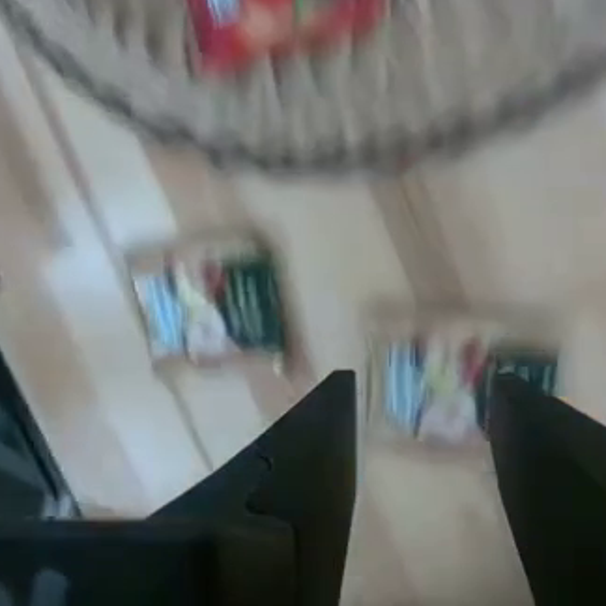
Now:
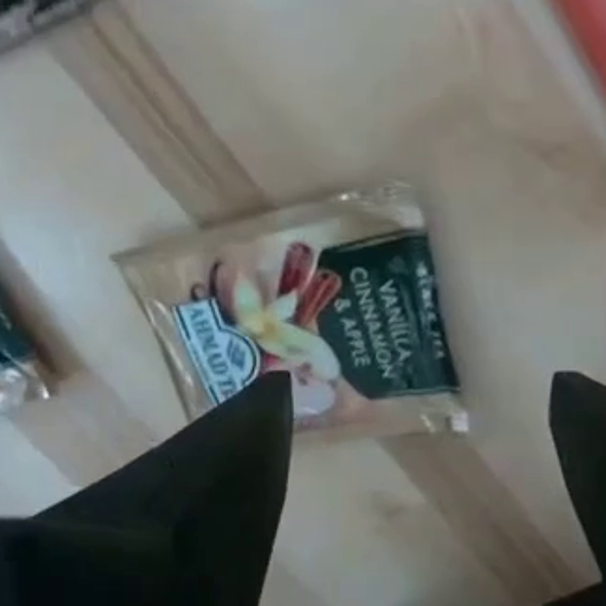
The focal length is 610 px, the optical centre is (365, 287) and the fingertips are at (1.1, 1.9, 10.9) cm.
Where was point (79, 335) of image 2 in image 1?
[314, 343]
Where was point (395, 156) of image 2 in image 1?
[555, 303]
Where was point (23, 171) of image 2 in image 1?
[323, 240]
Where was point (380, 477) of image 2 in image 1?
[474, 495]
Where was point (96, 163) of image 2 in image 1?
[369, 250]
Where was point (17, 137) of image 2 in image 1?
[327, 220]
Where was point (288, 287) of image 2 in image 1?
[462, 359]
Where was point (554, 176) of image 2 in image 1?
out of view
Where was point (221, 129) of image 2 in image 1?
[456, 258]
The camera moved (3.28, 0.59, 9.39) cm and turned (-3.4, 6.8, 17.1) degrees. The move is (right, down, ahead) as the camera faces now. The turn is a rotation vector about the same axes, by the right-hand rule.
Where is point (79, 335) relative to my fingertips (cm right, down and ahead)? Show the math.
In image 1: (314, 343)
Lens distortion: small
With the camera's turn undone = (314, 343) rotated by (3.4, -6.8, -17.1) degrees = (255, 331)
Disparity in x = 255 - 79 = 176 px
Pixels from centre = 255 - 365 = -110 px
Depth = (focal length * move right - pixels from centre * move ahead) / disparity = (610 * 3.28 - (-110) * 9.39) / 176 = (2000.8 - (-1032.9)) / 176 = 3033.7 / 176 = 17.2 cm
Right of the camera = (x - centre x) * depth / focal length = (79 - 365) * 17.2 / 610 = -8.1 cm
Down from the camera = (y - centre y) * depth / focal length = (335 - 287) * 17.2 / 610 = 1.4 cm
From the fingertips = (right, down, depth) - fingertips = (-8.1, 1.4, 17.2) - (1.1, 1.9, 10.9) = (-9.2, -0.5, 6.3) cm
Between the fingers? no
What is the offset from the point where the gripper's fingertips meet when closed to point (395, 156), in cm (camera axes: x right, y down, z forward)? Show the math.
In image 1: (555, 303)
Lens distortion: small
With the camera's turn undone = (555, 303) rotated by (3.4, -6.8, -17.1) degrees = (471, 223)
Disparity in x = 471 - 395 = 76 px
Pixels from centre = 471 - 365 = 106 px
Depth = (focal length * move right - pixels from centre * move ahead) / disparity = (610 * 3.28 - 106 * 9.39) / 76 = (2000.8 - 995.34) / 76 = 1005.46 / 76 = 13.2 cm
Right of the camera = (x - centre x) * depth / focal length = (395 - 365) * 13.2 / 610 = 0.6 cm
Down from the camera = (y - centre y) * depth / focal length = (156 - 287) * 13.2 / 610 = -2.8 cm
From the fingertips = (right, down, depth) - fingertips = (0.6, -2.8, 13.2) - (1.1, 1.9, 10.9) = (-0.5, -4.7, 2.3) cm
Between the fingers? no
